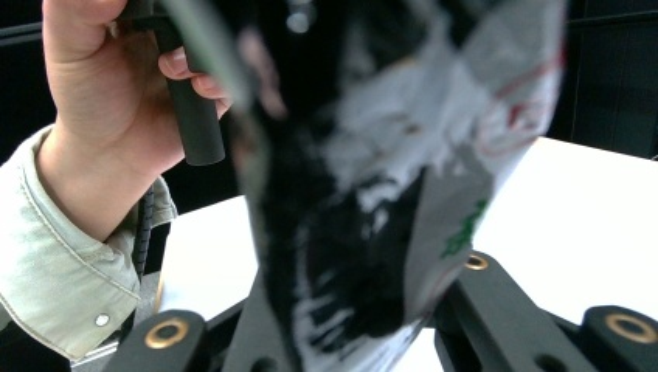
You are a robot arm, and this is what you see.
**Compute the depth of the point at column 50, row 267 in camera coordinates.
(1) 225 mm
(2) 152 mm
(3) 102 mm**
(1)

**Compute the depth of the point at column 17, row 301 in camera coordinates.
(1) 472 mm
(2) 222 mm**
(2)

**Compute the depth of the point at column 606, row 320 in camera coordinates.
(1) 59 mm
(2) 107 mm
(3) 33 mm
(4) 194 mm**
(1)

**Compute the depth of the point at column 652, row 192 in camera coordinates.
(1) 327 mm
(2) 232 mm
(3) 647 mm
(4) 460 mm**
(1)

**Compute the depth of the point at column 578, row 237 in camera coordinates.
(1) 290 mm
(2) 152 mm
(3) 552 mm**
(1)

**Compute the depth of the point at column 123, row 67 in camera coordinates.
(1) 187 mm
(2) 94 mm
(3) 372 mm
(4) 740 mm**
(1)

